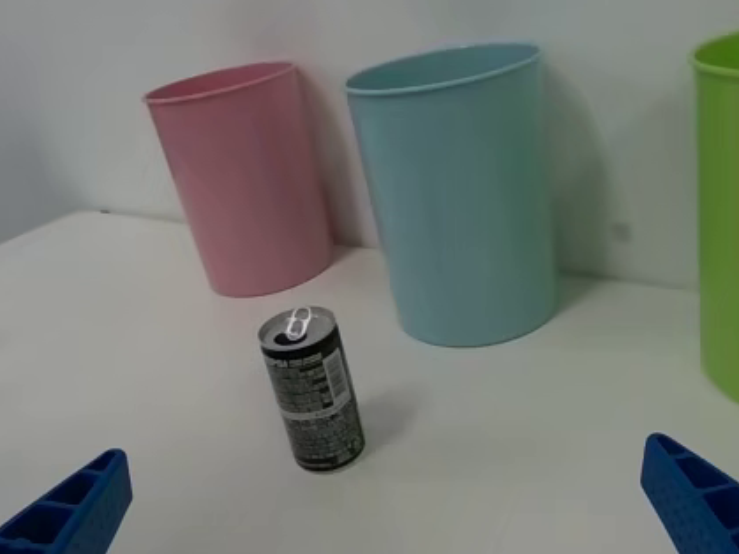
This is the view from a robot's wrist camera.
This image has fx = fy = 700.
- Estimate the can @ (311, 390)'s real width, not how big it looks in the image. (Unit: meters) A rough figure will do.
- 0.05 meters.
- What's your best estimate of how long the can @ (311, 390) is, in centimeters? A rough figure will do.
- 11 centimeters.
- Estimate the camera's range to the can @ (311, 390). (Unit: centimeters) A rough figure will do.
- 45 centimeters.
